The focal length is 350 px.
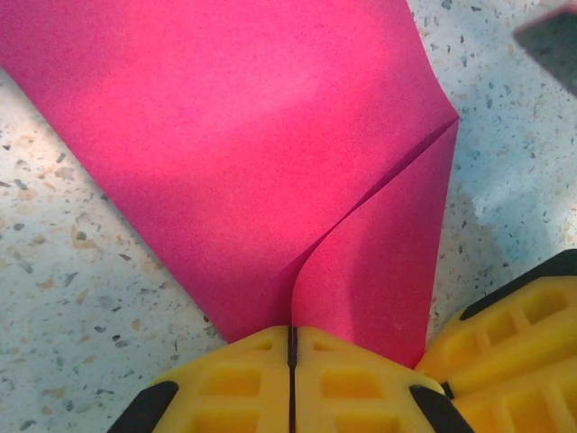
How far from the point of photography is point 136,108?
7.9cm

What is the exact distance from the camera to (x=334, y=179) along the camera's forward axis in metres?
0.097

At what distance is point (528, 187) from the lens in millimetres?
126

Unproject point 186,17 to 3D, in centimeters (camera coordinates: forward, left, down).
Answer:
(8.2, 2.4, -4.7)

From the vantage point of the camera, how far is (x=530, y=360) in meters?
0.081

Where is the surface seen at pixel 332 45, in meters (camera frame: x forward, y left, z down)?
(0.096, -0.012, -0.047)

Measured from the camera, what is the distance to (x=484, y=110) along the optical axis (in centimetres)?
11.7

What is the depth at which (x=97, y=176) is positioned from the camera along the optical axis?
0.078 meters

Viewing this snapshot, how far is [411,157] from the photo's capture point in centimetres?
10.6

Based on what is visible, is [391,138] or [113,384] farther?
[391,138]

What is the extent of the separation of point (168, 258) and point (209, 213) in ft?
0.047

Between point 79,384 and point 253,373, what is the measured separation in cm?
4.3

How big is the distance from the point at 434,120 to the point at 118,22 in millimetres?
90

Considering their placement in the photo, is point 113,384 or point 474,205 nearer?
point 113,384

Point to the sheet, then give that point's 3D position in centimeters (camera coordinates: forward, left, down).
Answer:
[235, 153], at (8.8, 1.3, -1.6)

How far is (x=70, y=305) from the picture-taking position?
78mm

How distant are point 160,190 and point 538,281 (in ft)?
0.330

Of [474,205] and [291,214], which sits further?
[474,205]
